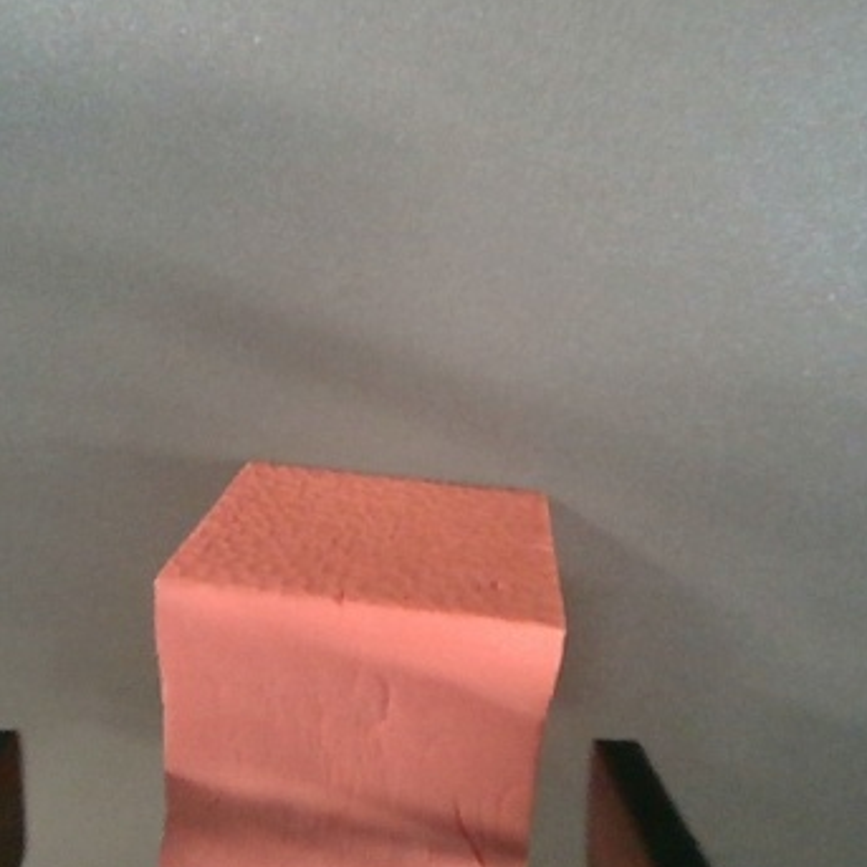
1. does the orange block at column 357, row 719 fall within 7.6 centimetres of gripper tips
Yep.
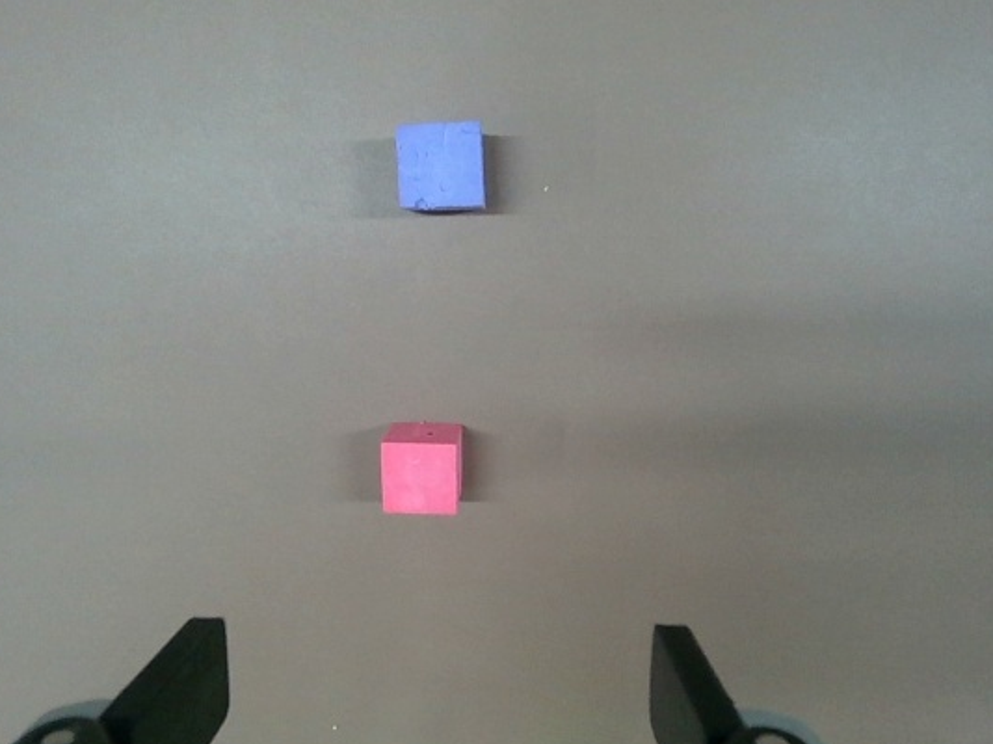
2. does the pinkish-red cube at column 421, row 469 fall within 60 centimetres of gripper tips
Yep.
